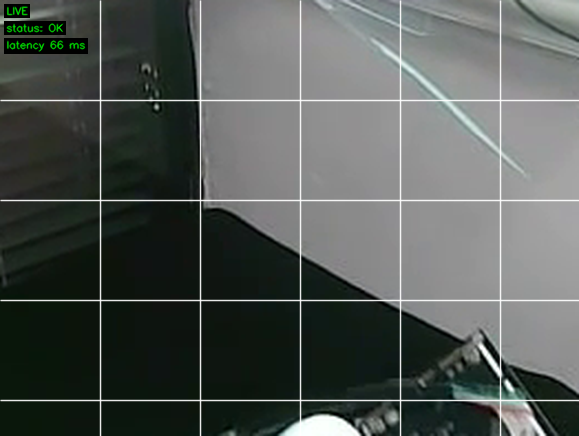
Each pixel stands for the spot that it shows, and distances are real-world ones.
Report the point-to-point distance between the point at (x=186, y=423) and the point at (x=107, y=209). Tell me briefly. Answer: I'd say 10.4 inches.
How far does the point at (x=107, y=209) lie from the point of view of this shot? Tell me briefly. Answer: It's 34.5 inches away.
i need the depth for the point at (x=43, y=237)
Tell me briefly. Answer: 33.0 inches.
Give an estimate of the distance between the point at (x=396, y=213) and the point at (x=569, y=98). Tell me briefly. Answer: Approximately 7.3 inches.
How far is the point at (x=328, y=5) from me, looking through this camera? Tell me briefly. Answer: 26.5 inches or so.
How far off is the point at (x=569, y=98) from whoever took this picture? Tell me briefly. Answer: Somewhere near 22.9 inches.
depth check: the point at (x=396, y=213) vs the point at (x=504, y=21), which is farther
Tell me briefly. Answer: It's the point at (x=396, y=213).
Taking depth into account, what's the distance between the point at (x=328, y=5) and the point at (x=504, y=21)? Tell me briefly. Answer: Around 5.3 inches.
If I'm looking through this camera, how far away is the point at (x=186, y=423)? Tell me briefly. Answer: I'd say 26.5 inches.
